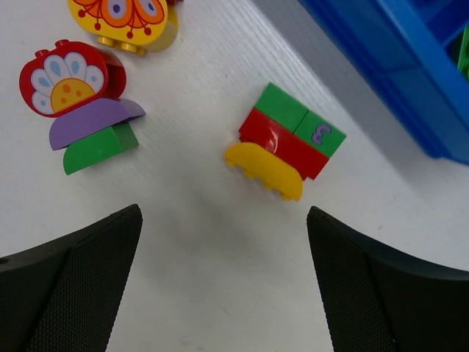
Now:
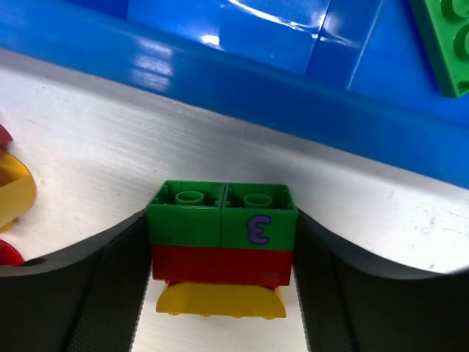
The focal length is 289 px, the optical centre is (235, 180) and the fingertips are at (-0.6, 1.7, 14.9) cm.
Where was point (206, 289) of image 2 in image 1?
[264, 154]
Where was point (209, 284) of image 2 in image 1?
[268, 151]
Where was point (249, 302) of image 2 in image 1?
[284, 176]
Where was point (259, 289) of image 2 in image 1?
[295, 172]
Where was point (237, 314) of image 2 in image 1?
[270, 183]
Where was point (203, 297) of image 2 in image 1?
[259, 158]
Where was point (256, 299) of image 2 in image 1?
[289, 179]
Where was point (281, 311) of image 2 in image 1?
[298, 195]
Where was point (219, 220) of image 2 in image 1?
[304, 115]
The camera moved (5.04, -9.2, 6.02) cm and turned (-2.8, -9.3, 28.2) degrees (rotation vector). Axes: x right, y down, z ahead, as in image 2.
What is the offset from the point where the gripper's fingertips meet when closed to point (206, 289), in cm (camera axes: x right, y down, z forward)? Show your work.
In image 1: (264, 154)
Lens distortion: small
Corrected for the turn = (264, 154) rotated by (2.8, 9.3, -28.2) degrees = (291, 117)
Parallax in y = 117 - 289 = -172 px
Pixels from centre = 117 - 180 = -63 px
Depth = (focal length * move down - pixels from centre * move ahead) / parallax = (289 * (-9.2) - (-63) * 6.02) / (-172) = (-2658.8 - (-379.26)) / (-172) = -2279.54 / (-172) = 13.3 cm
Right of the camera = (x - centre x) * depth / focal length = (206 - 235) * 13.3 / 289 = -1.3 cm
Down from the camera = (y - centre y) * depth / focal length = (289 - 180) * 13.3 / 289 = 5.0 cm
From the fingertips = (right, down, depth) - fingertips = (-1.3, 5.0, 13.3) - (-0.6, 1.7, 14.9) = (-0.7, 3.3, -1.6) cm
Would the fingertips close on that exact spot? maybe
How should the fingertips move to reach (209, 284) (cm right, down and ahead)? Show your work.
In image 1: (268, 151)
Lens distortion: small
Corrected for the turn = (268, 151) rotated by (2.8, 9.3, -28.2) degrees = (293, 112)
Parallax in y = 112 - 284 = -172 px
Pixels from centre = 112 - 180 = -68 px
Depth = (focal length * move down - pixels from centre * move ahead) / parallax = (289 * (-9.2) - (-68) * 6.02) / (-172) = (-2658.8 - (-409.36)) / (-172) = -2249.44 / (-172) = 13.1 cm
Right of the camera = (x - centre x) * depth / focal length = (209 - 235) * 13.1 / 289 = -1.2 cm
Down from the camera = (y - centre y) * depth / focal length = (284 - 180) * 13.1 / 289 = 4.7 cm
From the fingertips = (right, down, depth) - fingertips = (-1.2, 4.7, 13.1) - (-0.6, 1.7, 14.9) = (-0.6, 3.0, -1.8) cm
Would the fingertips close on that exact spot? maybe
